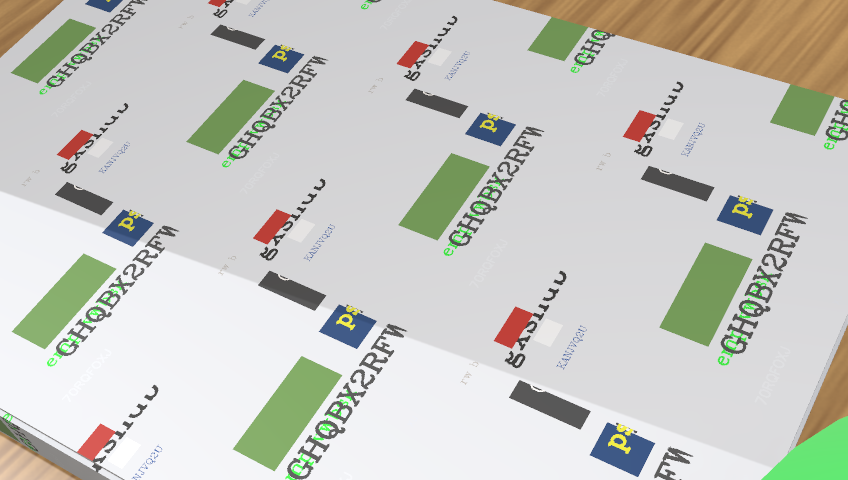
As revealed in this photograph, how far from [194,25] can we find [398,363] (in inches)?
4.35

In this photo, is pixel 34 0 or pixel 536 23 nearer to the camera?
pixel 536 23

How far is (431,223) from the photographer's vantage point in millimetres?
212

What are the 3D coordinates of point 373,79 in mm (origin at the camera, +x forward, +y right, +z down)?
(239, -11, -35)

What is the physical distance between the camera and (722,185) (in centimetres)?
20.8

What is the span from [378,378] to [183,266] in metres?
0.049

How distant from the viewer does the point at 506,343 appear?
192 mm

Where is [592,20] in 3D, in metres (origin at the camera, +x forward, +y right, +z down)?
(0.262, 0.041, -0.053)

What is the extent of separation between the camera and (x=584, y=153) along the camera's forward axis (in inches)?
8.57

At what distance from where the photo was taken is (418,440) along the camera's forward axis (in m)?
0.183

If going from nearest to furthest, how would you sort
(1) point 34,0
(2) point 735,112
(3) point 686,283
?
(3) point 686,283, (2) point 735,112, (1) point 34,0

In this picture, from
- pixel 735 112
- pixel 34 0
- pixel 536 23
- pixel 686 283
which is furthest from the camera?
pixel 34 0

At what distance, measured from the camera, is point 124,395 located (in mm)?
196

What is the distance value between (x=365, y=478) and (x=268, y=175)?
0.241 ft

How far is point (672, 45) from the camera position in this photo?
0.253 metres

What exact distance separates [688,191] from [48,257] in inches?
5.02

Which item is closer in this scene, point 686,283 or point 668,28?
point 686,283

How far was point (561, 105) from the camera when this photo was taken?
0.744 feet

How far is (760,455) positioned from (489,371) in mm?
47

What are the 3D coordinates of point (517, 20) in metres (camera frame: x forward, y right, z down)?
(0.245, 0.021, -0.050)

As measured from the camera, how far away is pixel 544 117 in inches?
8.87

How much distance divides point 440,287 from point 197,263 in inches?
1.93
